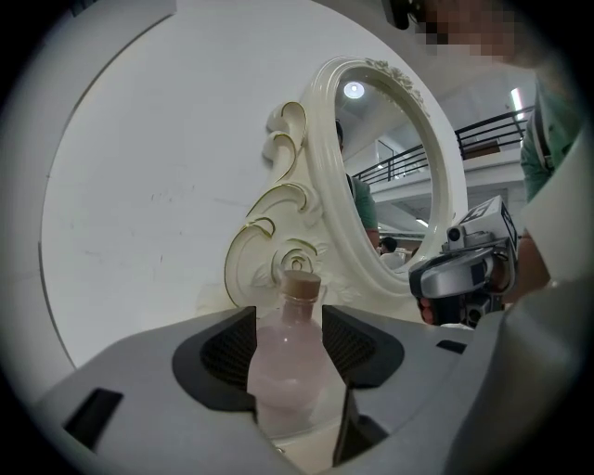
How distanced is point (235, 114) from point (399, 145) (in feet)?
17.27

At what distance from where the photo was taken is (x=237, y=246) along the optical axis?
0.16m

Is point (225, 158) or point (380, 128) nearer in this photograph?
point (225, 158)

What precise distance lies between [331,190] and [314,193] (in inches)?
0.97

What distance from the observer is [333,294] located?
0.689ft

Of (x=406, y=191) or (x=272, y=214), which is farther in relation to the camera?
(x=406, y=191)

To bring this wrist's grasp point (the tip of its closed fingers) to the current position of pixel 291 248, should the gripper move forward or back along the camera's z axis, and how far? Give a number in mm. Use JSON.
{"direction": "forward", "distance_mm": 67}

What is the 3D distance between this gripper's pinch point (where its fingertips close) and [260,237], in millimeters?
93

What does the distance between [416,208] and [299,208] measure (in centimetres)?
444.9

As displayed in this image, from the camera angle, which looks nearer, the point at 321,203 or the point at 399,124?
the point at 321,203

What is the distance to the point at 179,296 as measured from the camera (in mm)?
153

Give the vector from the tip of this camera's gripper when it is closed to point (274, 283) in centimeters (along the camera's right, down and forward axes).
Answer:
(-3.5, 0.2, 5.6)

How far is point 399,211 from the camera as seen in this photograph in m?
3.55

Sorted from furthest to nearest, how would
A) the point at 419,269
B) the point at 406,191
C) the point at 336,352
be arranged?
the point at 406,191 > the point at 419,269 > the point at 336,352

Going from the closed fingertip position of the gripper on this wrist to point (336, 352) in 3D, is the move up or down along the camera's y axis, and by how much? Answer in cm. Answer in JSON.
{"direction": "down", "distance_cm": 2.0}

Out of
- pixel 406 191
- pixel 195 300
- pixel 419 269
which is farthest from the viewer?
pixel 406 191

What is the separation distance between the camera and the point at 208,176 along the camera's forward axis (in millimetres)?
159

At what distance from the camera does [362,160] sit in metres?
3.90

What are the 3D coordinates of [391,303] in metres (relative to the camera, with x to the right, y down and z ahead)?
(0.189, 0.132, 0.235)

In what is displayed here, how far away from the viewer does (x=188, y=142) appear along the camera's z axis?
0.15m

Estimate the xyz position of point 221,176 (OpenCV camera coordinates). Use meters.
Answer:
(-0.099, -0.081, 0.163)

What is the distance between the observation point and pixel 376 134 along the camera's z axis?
3.26 meters

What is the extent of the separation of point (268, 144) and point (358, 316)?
20.7 cm

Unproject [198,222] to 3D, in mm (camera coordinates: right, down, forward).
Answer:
(-127, -21, 159)

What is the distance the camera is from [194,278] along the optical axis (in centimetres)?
15.8

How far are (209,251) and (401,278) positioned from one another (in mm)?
322

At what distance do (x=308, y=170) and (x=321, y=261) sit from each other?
128 mm
